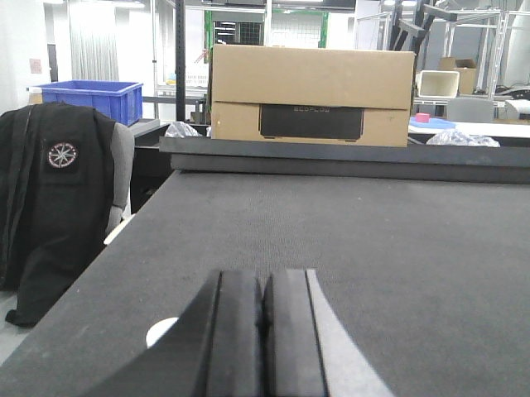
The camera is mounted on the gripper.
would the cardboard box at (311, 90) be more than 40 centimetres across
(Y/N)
N
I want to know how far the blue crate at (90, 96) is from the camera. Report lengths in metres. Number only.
1.504
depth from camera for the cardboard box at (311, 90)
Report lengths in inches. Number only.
37.4
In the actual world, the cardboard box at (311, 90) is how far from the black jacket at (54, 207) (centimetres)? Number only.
70.3
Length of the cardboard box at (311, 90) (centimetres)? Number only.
47.0
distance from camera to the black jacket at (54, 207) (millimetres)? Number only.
1045
